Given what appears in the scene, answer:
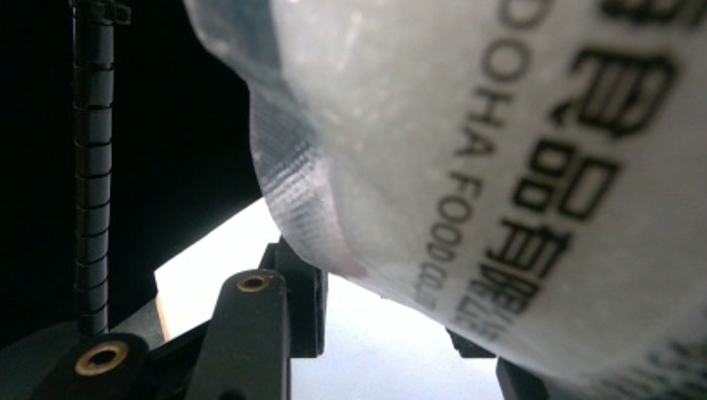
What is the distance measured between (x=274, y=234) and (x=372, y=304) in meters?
0.133

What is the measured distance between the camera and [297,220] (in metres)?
0.077

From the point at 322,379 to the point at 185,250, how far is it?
229 millimetres

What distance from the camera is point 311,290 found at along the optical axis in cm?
8.6

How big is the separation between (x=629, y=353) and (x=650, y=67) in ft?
0.120

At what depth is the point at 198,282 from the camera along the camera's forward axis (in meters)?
0.357

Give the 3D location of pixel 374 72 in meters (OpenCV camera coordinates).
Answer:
(0.003, -0.017, 0.052)

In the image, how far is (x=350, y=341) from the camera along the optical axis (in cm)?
25.9

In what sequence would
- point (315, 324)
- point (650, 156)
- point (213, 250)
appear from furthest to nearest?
point (213, 250) > point (315, 324) > point (650, 156)

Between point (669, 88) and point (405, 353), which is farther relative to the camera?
point (405, 353)

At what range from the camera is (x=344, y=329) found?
267 mm

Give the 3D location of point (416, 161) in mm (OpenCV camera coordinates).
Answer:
(8, -5, 48)

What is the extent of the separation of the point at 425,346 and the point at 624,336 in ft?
0.655

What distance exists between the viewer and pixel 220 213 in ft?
1.346

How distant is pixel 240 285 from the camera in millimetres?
78

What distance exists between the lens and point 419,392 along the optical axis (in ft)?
0.721

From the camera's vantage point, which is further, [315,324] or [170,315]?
[170,315]

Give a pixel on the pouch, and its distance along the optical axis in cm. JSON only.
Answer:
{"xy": [535, 170], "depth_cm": 4.1}
